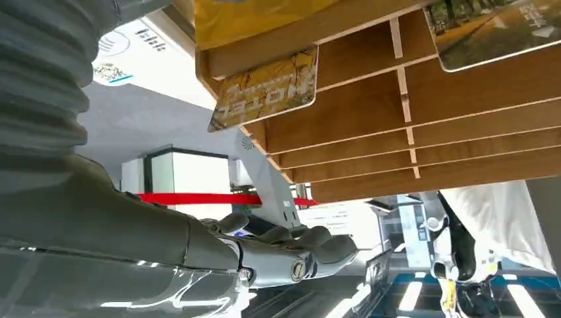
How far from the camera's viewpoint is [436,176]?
22.9 cm

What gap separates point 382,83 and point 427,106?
33 mm

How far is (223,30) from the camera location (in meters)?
0.154

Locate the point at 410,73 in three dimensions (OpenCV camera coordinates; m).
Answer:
(0.083, -0.056, 0.182)

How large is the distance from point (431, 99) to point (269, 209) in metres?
1.307

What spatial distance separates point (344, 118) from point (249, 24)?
0.088 metres

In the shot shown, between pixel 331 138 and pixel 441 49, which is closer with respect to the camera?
pixel 441 49

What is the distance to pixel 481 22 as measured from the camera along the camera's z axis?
9.8 cm

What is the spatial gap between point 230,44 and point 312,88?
6.3 cm

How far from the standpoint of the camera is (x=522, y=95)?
6.10 inches

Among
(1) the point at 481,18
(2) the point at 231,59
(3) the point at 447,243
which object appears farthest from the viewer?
(3) the point at 447,243

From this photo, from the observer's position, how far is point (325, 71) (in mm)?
156

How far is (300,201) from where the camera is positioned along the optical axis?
73.42 inches

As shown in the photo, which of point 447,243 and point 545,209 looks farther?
point 447,243

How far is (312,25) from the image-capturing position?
0.133m

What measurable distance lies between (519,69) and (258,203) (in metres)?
1.365

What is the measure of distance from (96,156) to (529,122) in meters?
3.875

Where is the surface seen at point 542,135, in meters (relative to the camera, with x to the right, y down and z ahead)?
(0.172, -0.017, 0.187)

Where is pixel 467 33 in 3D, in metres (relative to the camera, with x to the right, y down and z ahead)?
(0.065, -0.044, 0.098)

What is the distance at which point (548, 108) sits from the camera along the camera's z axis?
17.0 cm

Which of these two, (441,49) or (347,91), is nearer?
(441,49)

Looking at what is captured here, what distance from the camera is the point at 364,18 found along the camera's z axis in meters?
0.123

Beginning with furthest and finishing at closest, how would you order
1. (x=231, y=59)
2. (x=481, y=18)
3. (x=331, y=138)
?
(x=331, y=138) → (x=231, y=59) → (x=481, y=18)
